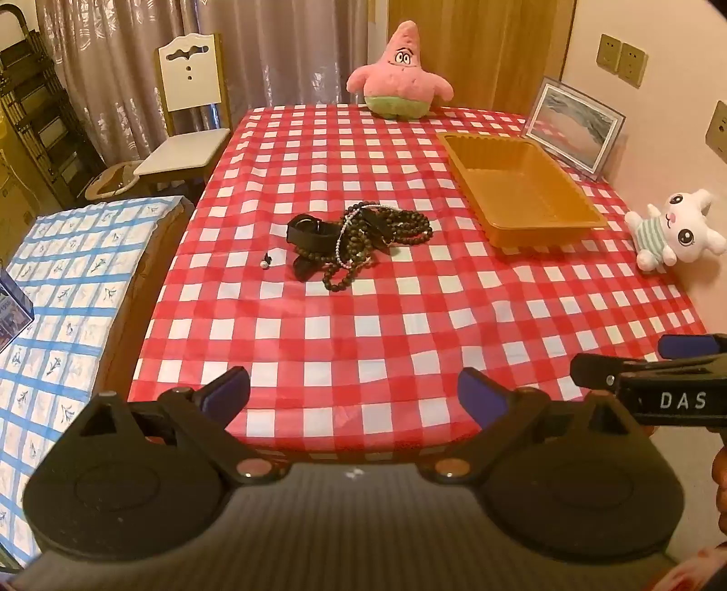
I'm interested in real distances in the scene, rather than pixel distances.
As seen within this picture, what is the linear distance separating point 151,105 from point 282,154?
1.453m

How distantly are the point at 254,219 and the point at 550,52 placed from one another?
872 millimetres

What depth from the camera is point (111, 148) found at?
1.610 m

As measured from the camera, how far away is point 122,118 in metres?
1.460

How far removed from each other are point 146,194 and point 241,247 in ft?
4.505

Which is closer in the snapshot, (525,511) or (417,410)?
(525,511)

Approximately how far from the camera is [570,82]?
2.142 ft

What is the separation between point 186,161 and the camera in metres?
1.284

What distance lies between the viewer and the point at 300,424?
0.291 m

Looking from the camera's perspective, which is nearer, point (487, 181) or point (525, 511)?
point (525, 511)

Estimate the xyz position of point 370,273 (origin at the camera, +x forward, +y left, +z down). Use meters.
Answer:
(0.416, -0.020, -0.017)

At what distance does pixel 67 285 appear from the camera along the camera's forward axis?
0.752 m

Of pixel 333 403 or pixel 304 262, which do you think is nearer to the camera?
pixel 333 403

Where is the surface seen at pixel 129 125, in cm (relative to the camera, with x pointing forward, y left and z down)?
(149.6, 132.1, -95.5)

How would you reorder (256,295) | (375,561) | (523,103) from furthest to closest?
1. (523,103)
2. (256,295)
3. (375,561)

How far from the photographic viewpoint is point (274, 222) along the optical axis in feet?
1.558

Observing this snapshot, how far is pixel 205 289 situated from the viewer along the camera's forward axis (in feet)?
1.291

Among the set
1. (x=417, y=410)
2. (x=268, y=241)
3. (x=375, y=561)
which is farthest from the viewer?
(x=268, y=241)

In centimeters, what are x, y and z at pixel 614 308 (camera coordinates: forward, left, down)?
(37.2, -36.7, 3.0)

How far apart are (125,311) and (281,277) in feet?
1.958

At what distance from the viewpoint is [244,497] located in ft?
0.164

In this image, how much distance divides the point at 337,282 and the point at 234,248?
155 mm

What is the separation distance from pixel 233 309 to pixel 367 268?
171 millimetres
